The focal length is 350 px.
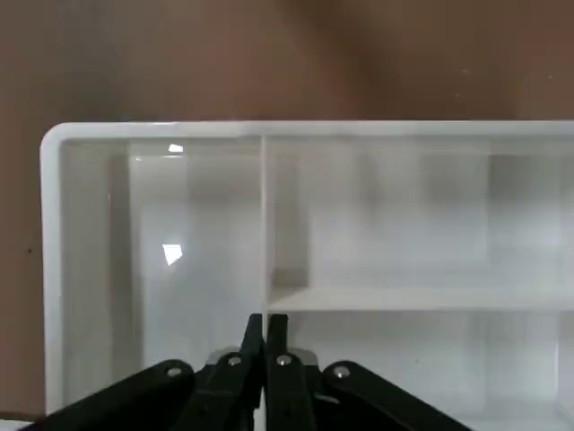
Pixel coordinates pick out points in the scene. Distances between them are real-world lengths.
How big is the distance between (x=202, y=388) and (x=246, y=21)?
32.9cm

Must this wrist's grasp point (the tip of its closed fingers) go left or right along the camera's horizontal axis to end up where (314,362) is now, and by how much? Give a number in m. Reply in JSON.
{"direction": "right", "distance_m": 0.021}

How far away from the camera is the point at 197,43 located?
1.054 feet

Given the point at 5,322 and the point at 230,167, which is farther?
the point at 5,322

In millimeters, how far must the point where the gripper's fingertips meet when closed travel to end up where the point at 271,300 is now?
16

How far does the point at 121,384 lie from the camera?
0.097 meters

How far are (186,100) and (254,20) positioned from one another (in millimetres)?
100

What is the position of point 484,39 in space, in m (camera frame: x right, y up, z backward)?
(0.194, 0.179, -0.342)

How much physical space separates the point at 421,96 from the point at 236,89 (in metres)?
0.177

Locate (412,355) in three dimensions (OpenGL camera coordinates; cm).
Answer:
(6.2, -6.7, -17.3)

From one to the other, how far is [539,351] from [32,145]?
1.312 ft

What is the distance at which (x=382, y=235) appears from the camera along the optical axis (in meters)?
0.172

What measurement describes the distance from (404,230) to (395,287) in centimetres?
2.9

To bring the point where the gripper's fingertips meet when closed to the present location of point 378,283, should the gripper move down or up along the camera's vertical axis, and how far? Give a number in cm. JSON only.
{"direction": "up", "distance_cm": 2.0}

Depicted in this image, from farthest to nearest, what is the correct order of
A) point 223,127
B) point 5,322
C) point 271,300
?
1. point 5,322
2. point 271,300
3. point 223,127

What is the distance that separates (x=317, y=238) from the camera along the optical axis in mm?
172

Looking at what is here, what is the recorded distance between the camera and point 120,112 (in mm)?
313

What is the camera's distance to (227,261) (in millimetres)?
171

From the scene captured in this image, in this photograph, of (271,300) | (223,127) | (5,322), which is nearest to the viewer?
(223,127)

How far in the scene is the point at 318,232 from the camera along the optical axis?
0.172 m

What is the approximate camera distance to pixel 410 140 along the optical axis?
15.3 centimetres

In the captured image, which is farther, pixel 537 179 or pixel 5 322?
pixel 5 322

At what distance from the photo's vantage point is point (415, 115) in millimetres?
332

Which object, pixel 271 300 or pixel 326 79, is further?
pixel 326 79

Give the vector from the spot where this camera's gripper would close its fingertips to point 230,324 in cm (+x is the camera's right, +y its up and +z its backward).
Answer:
(-2.0, -0.1, -1.6)

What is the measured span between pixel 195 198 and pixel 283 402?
0.112m

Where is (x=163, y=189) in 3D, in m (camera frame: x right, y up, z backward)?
(-0.060, 0.015, -0.168)
